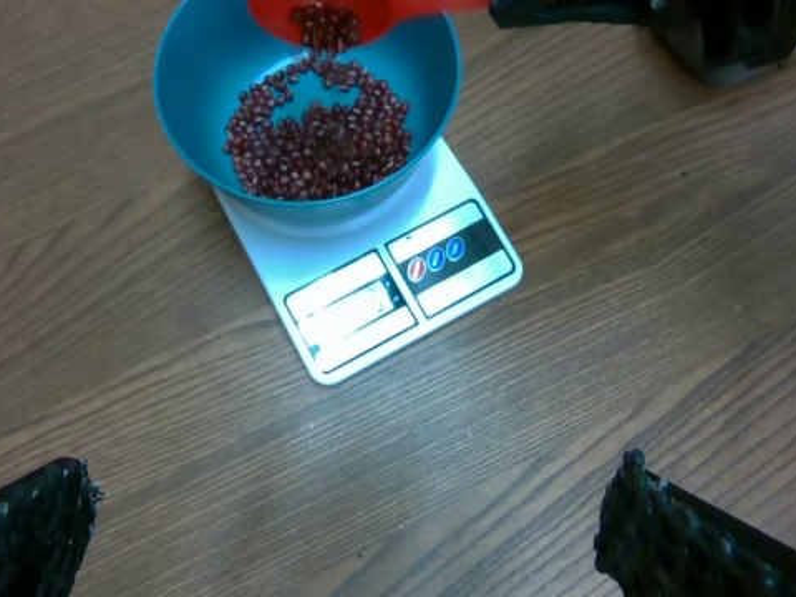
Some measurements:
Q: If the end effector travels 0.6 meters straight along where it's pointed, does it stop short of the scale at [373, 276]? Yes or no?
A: no
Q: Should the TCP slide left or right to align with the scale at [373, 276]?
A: It's right for the scale at [373, 276].
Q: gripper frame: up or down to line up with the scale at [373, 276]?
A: Move the gripper down.
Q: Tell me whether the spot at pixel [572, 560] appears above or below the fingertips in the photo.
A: In the photo, the spot at pixel [572, 560] is below the fingertips.
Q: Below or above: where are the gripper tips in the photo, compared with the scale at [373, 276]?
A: The gripper tips appear below the scale at [373, 276] in the photo.
